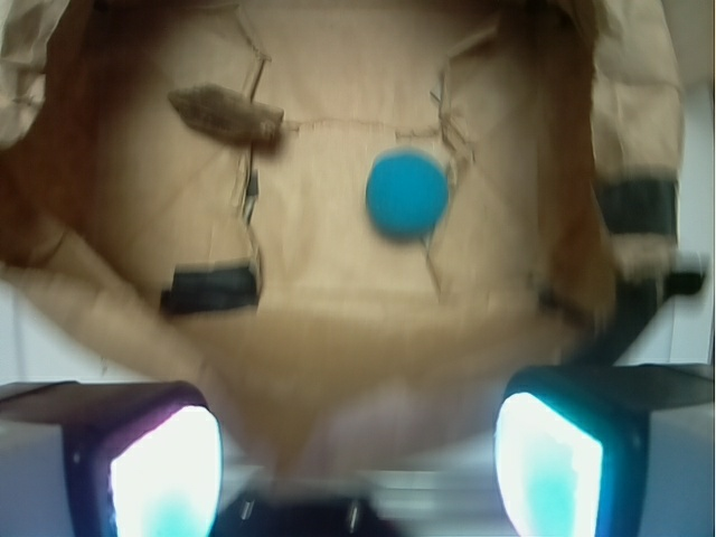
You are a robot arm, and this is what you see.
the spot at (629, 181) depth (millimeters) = 104
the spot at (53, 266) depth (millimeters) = 134
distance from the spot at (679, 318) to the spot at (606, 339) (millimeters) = 175
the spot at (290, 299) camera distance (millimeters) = 210
